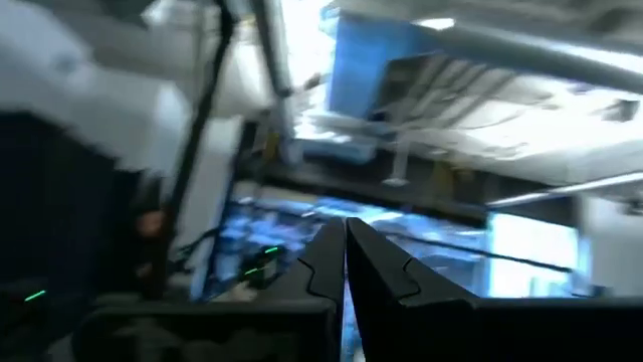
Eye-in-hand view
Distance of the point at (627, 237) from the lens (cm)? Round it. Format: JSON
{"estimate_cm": 374}

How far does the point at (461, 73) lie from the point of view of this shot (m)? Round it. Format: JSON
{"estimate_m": 2.63}

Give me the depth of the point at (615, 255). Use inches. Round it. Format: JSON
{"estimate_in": 147}

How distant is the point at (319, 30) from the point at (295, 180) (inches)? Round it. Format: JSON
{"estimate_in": 78}

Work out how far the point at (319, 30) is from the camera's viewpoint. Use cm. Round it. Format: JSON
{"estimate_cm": 227}

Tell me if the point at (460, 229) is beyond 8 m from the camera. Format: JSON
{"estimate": false}

